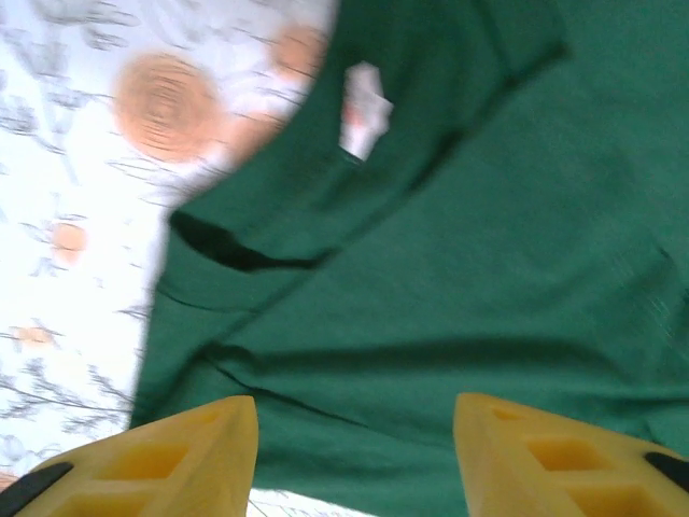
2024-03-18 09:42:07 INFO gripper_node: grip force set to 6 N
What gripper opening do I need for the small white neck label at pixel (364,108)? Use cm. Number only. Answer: 1.9
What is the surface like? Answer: White with orange and grey floral patterns
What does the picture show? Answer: A dark green piece of cloth, perhaps a garment, with a small white label lies on a white patterned surface, with two yellow gripper fingers at the bottom edge.
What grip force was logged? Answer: The logged grip force was 6 N.
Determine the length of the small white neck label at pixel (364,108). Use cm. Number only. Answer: 3.7
